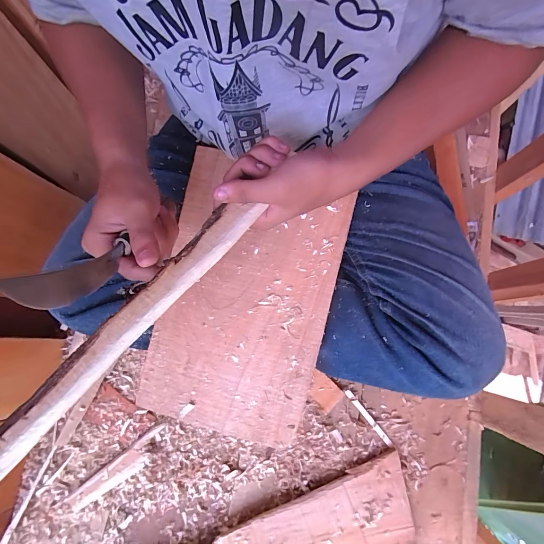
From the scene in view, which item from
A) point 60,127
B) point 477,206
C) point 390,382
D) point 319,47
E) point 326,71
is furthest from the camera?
point 477,206

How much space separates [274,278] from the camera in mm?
376

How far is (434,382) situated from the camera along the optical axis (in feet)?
1.08

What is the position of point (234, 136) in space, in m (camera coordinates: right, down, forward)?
(-0.039, -0.140, 0.332)

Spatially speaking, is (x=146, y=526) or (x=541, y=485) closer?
(x=146, y=526)

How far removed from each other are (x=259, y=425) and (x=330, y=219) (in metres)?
0.25

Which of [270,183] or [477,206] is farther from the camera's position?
[477,206]

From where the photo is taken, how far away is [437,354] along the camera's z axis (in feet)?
1.04

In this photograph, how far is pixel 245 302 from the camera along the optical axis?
14.99 inches

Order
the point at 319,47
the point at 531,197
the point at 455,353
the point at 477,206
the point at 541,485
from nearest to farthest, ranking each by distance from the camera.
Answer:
the point at 319,47 < the point at 455,353 < the point at 477,206 < the point at 541,485 < the point at 531,197

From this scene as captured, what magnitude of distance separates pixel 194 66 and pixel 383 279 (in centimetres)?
28.0

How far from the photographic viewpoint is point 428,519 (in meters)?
0.49

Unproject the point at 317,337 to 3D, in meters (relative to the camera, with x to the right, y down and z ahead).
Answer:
(0.052, 0.075, 0.368)

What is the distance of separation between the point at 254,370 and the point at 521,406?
1.250 feet

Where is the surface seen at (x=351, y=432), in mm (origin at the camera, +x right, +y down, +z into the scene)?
(128, 260, 520)

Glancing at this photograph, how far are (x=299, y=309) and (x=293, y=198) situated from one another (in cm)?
15.4

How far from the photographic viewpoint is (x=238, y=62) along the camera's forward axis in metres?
0.25

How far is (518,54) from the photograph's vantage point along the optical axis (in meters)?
0.26

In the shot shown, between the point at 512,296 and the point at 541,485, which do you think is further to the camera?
the point at 541,485

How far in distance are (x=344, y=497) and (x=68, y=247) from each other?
0.53 metres

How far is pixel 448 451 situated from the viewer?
0.51 meters

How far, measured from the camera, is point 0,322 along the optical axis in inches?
18.83

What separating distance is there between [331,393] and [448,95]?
1.418ft
